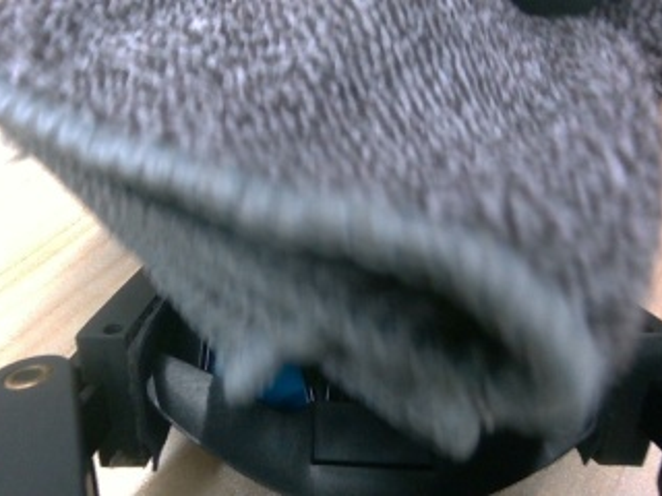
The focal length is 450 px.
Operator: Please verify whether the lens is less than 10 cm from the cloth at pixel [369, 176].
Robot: yes
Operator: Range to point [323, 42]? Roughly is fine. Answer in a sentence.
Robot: Point [323, 42] has a depth from the camera of 7 cm.
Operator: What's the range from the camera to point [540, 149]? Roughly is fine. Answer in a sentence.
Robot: Measured from the camera, point [540, 149] is 7 cm away.
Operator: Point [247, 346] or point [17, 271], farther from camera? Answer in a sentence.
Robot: Of point [247, 346] and point [17, 271], the camera is farther from point [17, 271].
